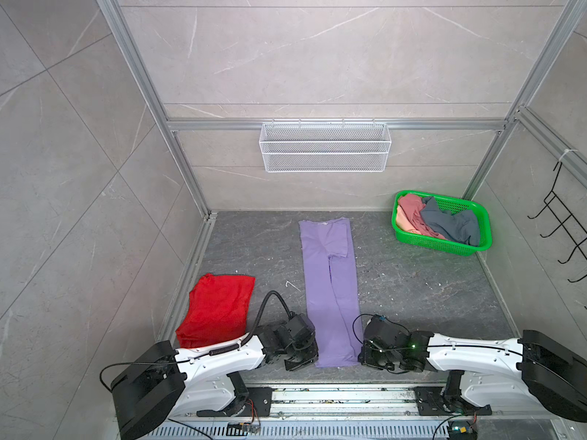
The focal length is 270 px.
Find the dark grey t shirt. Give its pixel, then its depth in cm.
(463, 224), 109.0 cm
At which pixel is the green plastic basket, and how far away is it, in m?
(435, 223), 1.058 m
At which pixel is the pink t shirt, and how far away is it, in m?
(409, 218), 1.059 m
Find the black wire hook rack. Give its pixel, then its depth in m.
(571, 228), 0.736 m
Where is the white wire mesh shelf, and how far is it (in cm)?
(284, 150), 89.5 cm
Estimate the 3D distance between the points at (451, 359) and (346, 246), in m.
0.607
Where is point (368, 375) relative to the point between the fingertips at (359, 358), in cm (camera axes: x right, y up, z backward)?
2.3, -4.0, 2.3
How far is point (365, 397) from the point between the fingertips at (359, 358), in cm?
10.3
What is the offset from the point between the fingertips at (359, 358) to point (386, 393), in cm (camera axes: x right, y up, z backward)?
7.1, -7.6, 5.3
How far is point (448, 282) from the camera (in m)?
1.001
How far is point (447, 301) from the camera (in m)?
0.954
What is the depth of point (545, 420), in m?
0.735
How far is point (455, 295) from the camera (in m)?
0.968
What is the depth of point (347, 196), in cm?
120.4
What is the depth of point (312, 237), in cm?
112.0
